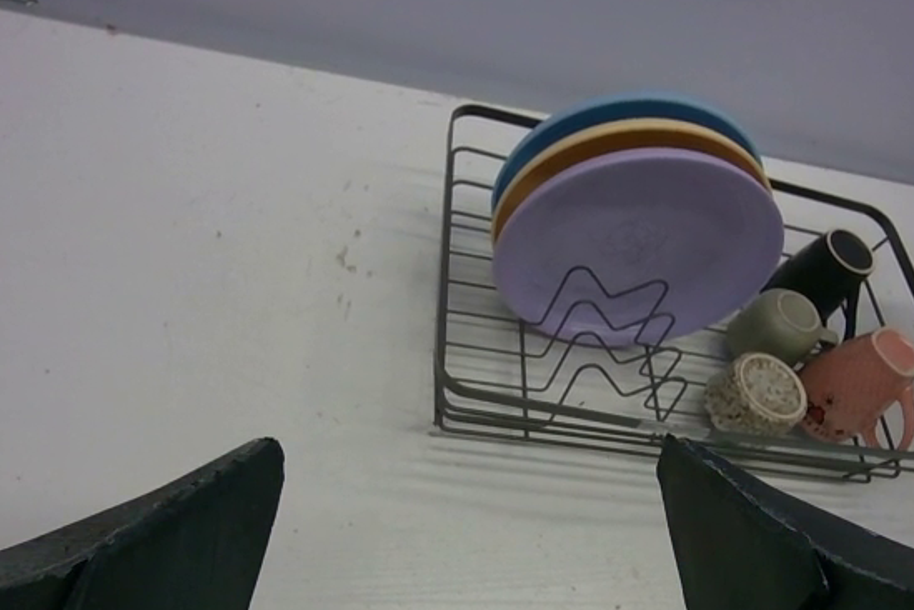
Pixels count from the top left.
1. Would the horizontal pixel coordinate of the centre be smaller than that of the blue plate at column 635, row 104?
Yes
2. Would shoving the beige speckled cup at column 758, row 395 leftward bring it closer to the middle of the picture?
Yes
